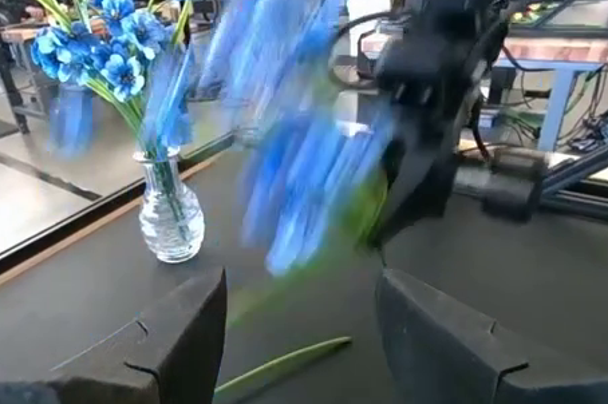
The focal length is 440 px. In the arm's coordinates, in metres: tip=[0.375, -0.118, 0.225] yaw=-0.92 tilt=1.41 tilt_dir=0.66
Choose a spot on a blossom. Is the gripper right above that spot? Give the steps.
Blossom: pixel (119, 7)
Where the gripper would land: below the image
Offset right in the image ≈ -0.129 m
Offset up in the image ≈ 0.307 m
Image right, in the arm's axes = (cos(yaw), sin(yaw)) = (cos(-0.92), sin(-0.92)) = (0.606, -0.796)
Image up, in the arm's axes = (-sin(yaw), cos(yaw)) = (0.796, 0.606)
Move = offset right × image right + offset up × image up = -0.129 × (0.606, -0.796) + 0.307 × (0.796, 0.606) = (0.166, 0.289) m
Goal = tip + move = (0.375, -0.118) + (0.166, 0.289) = (0.541, 0.171) m
Distance to move = √(0.166² + 0.289²) = 0.333 m
Lined up (within 0.02 m)? 0.333 ≥ 0.02, so no
